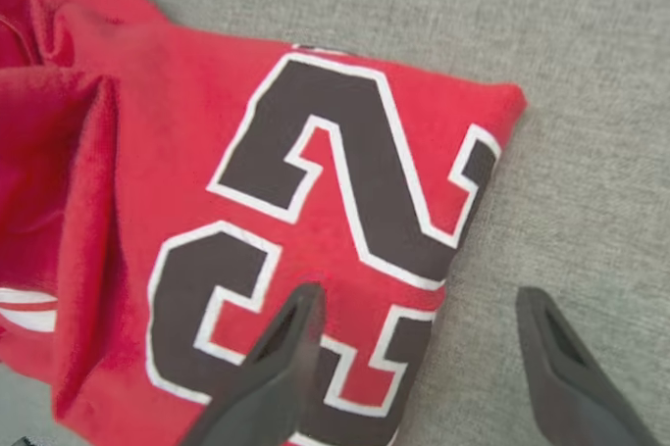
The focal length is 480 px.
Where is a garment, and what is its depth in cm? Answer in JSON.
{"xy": [165, 169], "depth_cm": 12.8}
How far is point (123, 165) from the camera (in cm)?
13.3
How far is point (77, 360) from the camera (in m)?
0.137
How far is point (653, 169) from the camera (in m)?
0.120
